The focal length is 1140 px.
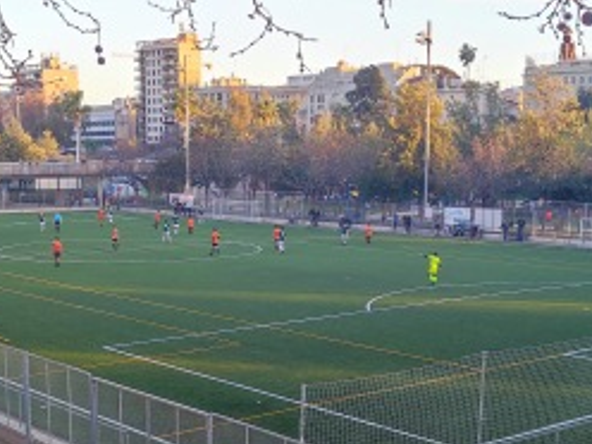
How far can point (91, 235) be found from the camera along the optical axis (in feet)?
231

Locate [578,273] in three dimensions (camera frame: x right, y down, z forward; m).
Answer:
(12.17, 2.25, 49.69)

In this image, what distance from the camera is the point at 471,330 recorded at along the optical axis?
34371 mm

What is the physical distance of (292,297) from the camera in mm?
41516

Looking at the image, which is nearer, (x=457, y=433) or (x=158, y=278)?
(x=457, y=433)

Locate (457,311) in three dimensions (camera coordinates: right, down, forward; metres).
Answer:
(5.37, 3.00, 38.21)

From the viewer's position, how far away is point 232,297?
4132cm

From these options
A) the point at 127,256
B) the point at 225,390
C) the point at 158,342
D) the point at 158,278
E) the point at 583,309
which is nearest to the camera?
the point at 225,390

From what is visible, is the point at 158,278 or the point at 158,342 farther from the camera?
the point at 158,278

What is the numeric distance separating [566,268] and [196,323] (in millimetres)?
22304

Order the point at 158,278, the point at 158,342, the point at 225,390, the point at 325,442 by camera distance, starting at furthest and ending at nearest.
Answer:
the point at 158,278, the point at 158,342, the point at 225,390, the point at 325,442

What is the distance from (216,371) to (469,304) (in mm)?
14419

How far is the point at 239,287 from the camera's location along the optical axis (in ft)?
145

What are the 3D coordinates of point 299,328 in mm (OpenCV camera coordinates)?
(106, 3230, 34559)

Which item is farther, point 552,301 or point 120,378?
point 552,301

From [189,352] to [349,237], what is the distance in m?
38.4

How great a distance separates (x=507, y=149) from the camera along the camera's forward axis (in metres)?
78.6

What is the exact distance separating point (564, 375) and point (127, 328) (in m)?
16.7

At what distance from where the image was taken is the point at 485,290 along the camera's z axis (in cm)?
4380

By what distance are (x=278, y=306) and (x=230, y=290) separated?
4.80 m

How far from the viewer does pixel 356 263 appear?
53.2m

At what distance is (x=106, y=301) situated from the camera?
4035cm

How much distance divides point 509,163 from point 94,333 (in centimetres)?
4912
